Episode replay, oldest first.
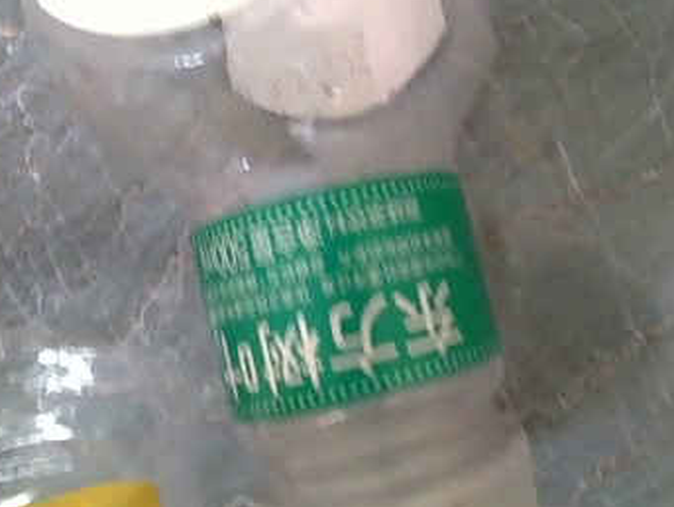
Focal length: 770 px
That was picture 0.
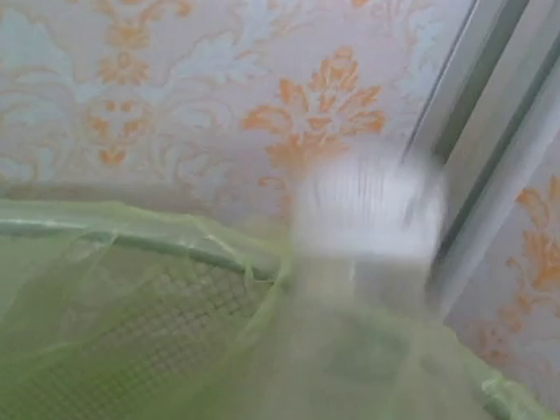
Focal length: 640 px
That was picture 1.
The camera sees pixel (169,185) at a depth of 0.22 meters.
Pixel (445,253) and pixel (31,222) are 0.17 meters apart.
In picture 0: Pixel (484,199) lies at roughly 0.14 meters from the camera.
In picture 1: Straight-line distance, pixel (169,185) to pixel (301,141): 0.05 meters.
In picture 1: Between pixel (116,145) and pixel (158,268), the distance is 0.05 meters.
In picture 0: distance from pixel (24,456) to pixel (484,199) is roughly 0.11 meters
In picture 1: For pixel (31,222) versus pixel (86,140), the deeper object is pixel (86,140).
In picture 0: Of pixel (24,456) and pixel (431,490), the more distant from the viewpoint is pixel (24,456).
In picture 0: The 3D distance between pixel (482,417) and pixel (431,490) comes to 0.01 meters.
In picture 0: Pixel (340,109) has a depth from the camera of 0.10 meters.
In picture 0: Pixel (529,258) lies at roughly 0.14 meters from the camera.
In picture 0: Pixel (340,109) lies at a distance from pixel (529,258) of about 0.05 meters.
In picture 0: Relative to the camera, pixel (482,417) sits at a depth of 0.10 meters.
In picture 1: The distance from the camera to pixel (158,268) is 0.17 meters.
